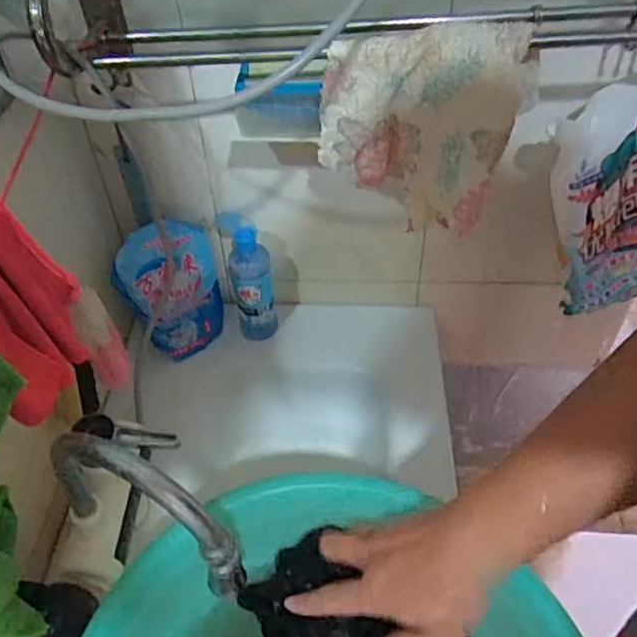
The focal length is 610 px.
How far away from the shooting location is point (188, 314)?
0.747 meters

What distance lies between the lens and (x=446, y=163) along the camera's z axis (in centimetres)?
53.8

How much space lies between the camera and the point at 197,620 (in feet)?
1.701

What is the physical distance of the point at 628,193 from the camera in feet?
2.133

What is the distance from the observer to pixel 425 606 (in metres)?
0.424

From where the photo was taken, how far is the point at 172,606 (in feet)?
1.657

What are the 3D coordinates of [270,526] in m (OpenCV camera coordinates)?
(-0.044, 0.175, 0.528)

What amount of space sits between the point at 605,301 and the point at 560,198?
6.18 inches

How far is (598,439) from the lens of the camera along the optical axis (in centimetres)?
41.0

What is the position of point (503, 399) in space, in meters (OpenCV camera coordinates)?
(0.263, 0.115, 0.936)

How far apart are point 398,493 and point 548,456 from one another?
5.59 inches

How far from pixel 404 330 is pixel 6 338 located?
1.663 ft

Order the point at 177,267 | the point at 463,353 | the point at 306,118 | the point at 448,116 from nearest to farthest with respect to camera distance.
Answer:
the point at 448,116, the point at 306,118, the point at 177,267, the point at 463,353

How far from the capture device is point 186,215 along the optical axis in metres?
0.760

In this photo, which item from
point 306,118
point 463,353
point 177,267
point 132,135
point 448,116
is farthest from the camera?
point 463,353

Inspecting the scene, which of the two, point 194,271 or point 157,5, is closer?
point 157,5

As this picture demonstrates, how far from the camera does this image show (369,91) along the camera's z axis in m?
0.497

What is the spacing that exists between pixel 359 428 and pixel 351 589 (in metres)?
0.315

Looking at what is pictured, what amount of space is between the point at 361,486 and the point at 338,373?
260 mm

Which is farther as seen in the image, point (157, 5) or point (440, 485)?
point (440, 485)

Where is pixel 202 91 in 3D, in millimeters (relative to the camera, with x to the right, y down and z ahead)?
(-124, -239, 618)

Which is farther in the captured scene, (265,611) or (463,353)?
(463,353)

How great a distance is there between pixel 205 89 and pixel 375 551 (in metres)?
0.465
